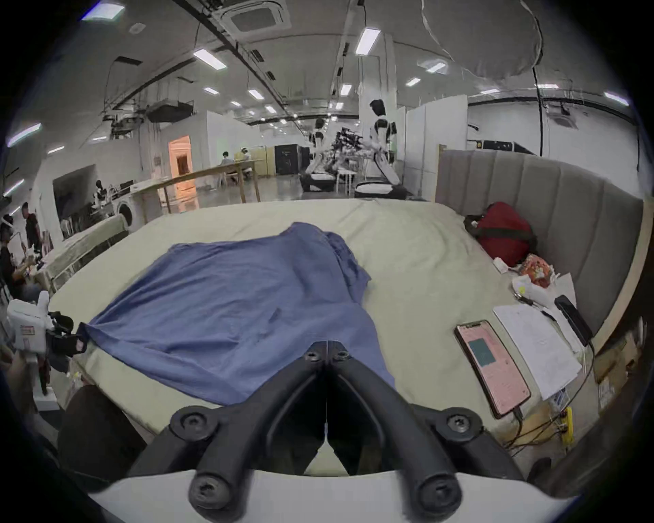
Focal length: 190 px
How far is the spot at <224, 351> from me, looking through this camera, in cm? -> 23.8
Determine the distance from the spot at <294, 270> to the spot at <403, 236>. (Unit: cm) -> 37.3
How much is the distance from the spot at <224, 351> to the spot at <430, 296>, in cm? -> 36.8
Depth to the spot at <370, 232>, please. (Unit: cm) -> 60.8
